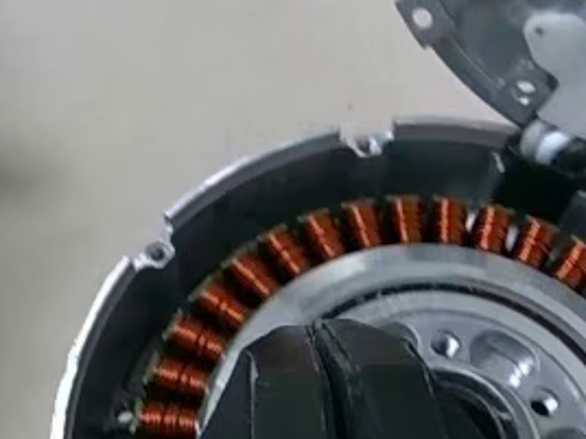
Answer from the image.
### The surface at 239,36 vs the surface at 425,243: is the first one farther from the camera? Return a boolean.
True

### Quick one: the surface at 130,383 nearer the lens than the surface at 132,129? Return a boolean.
True

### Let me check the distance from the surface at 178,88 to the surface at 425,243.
5.9 cm

